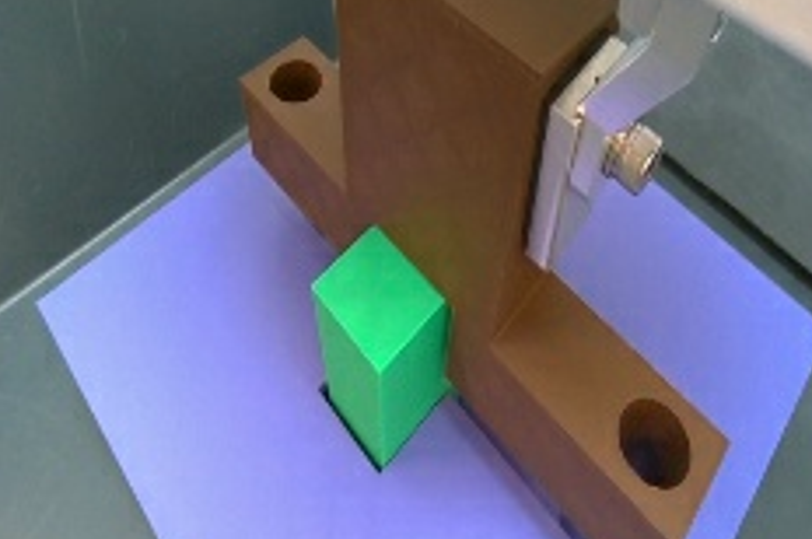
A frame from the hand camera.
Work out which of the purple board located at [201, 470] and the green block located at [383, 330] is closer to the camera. Going with the green block.
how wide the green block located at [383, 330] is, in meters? 0.058 m
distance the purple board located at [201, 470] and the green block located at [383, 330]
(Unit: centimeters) I get 8.2 cm.
